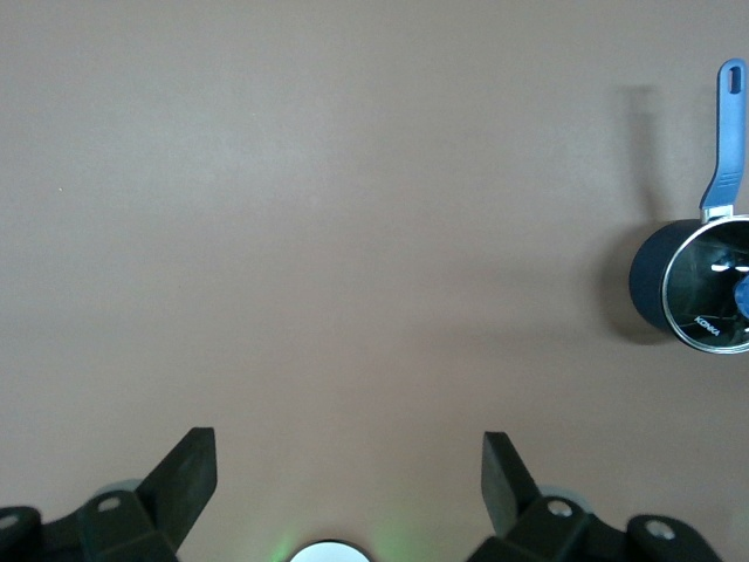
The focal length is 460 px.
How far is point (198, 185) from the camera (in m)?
0.615
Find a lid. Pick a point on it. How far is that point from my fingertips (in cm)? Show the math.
Where the fingertips would meet: at (349, 457), depth ≈ 16.4 cm
Lid: at (706, 286), depth ≈ 57.9 cm
Forward = object depth - fingertip depth = 57.9 - 16.4 = 41.5 cm
Right of the fingertips ≈ 43.3 cm
Down from the fingertips ≈ -6.2 cm
Straight-line distance = √(forward² + right² + down²) = √(41.5² + 43.3² + (-6.2)²) = 60.3 cm
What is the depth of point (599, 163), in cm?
60.7
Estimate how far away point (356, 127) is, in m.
0.600
